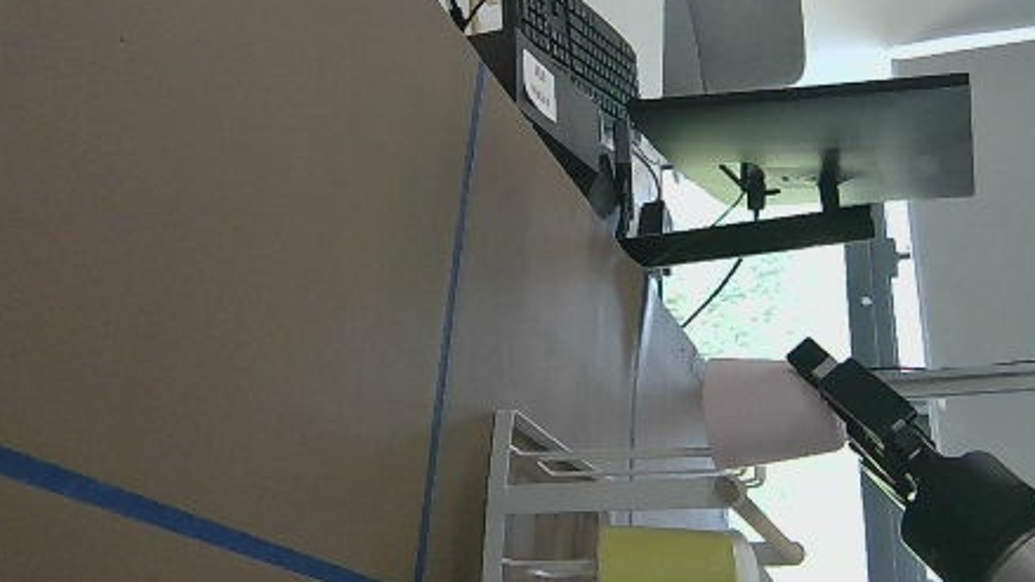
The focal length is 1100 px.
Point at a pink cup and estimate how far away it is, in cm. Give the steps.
Position in the image: (765, 411)
Opposite edges: (706, 415), (823, 402)
Span in pixels = sqrt((823 - 706)^2 + (415 - 402)^2) = 118 px
Real span: about 8.4 cm
Depth = focal length * real span / span in pixels = 1100 * 8.4 / 118 = 78.3 cm
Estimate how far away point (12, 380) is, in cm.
40.4
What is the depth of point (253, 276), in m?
0.546
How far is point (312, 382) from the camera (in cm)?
58.3
